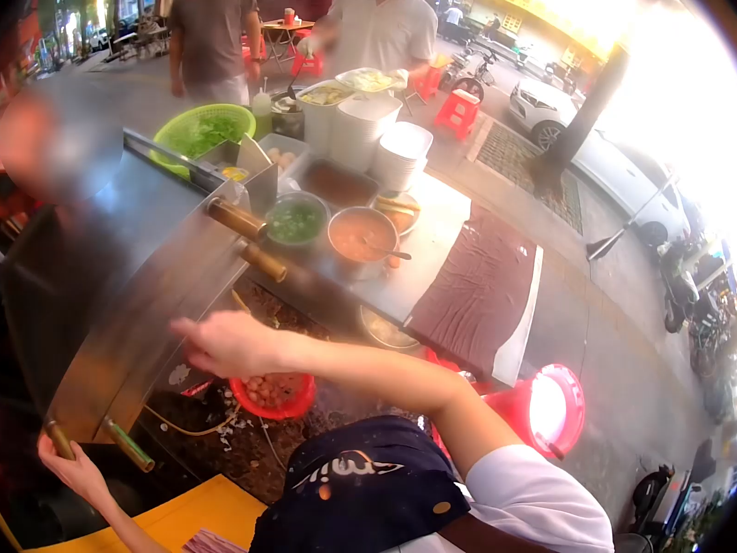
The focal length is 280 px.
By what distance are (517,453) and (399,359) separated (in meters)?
0.171

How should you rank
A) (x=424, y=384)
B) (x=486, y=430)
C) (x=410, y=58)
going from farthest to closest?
1. (x=410, y=58)
2. (x=424, y=384)
3. (x=486, y=430)

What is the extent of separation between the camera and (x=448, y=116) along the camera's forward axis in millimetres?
3146

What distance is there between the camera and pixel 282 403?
112.4cm

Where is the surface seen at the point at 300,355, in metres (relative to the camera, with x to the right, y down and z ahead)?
(-0.067, 0.079, 0.268)

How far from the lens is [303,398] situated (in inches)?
40.50

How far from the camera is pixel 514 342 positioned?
766mm

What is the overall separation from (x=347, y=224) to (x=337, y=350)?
475 mm

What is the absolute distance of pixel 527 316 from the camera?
32.55 inches

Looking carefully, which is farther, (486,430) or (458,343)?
(458,343)

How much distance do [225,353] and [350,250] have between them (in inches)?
19.01

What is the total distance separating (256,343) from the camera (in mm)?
255

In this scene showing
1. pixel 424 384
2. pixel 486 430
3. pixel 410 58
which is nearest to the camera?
pixel 486 430

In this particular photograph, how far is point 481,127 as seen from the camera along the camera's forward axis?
11.400 feet

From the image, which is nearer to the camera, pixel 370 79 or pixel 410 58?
pixel 370 79

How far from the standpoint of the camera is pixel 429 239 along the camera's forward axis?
2.907 feet

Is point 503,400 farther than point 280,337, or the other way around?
point 503,400

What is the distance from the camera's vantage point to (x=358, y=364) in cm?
28.7

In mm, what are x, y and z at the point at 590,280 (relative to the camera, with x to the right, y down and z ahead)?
(2443, 27, 2406)

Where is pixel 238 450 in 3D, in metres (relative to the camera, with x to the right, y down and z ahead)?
(-0.624, 0.844, 1.077)

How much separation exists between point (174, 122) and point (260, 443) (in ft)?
4.757

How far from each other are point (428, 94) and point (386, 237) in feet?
13.362

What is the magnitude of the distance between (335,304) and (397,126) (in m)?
0.686
